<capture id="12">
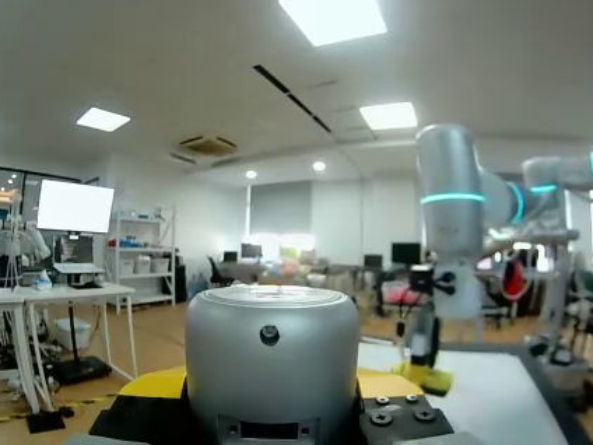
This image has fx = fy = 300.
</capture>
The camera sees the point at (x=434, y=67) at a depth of 2.24 m.
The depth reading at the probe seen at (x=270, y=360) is 0.07 m.
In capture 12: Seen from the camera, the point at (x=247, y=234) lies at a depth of 5.99 m.
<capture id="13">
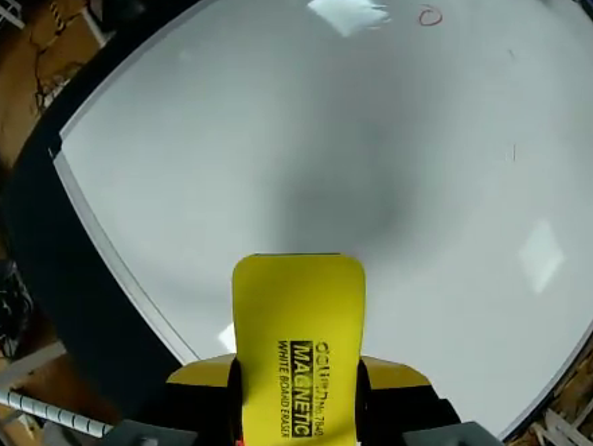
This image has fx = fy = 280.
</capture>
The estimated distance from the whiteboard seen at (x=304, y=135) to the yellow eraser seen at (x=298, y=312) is 0.15 m.
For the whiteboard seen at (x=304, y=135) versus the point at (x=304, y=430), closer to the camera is the point at (x=304, y=430).
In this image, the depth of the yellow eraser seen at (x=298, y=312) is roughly 0.09 m.
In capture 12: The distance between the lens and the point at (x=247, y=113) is 3.37 m.
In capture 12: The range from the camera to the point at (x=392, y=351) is 0.74 m.
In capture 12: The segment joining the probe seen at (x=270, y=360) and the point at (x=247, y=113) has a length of 3.61 m.
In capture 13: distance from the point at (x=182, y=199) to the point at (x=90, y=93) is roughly 0.17 m
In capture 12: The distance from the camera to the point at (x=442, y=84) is 2.49 m.
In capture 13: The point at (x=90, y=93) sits 0.21 m from the camera.
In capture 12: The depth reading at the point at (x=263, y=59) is 2.31 m.
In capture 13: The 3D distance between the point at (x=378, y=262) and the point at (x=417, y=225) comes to 0.04 m.
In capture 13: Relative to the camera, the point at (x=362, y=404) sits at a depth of 0.08 m.
